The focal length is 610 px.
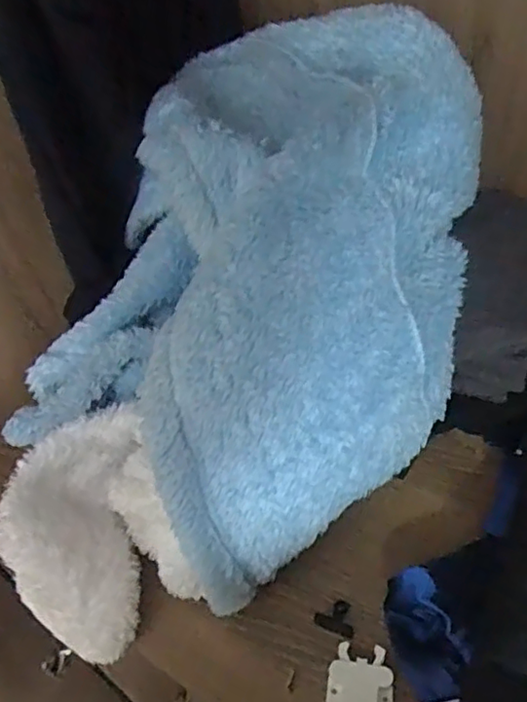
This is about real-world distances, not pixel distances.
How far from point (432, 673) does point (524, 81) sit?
1.689ft

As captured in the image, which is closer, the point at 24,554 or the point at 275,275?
the point at 275,275

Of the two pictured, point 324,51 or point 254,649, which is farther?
point 324,51

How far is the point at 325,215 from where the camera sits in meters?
0.379

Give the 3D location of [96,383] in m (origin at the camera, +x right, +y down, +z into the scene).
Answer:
(-0.129, 0.025, 0.476)

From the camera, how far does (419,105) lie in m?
0.435

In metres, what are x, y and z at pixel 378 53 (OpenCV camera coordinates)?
(0.088, -0.227, 0.467)

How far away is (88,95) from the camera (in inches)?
17.90

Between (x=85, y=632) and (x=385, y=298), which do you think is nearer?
(x=385, y=298)

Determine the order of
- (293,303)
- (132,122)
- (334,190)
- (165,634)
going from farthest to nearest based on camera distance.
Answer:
(132,122) > (165,634) > (334,190) > (293,303)

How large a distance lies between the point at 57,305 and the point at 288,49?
31.9cm

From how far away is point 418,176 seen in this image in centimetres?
42.3

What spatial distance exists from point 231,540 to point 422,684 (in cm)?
16.7

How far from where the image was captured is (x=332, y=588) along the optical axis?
0.453m

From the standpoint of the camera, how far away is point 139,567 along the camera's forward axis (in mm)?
454

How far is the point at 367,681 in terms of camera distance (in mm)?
396

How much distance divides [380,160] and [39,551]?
356 millimetres

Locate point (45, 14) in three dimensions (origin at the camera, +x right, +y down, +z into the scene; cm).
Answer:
(-14.1, -21.7, 39.9)

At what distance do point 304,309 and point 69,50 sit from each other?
0.252m

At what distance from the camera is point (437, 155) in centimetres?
44.5

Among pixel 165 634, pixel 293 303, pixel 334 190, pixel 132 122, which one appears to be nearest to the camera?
pixel 293 303

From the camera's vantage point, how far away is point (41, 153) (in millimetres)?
462

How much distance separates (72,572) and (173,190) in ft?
0.885
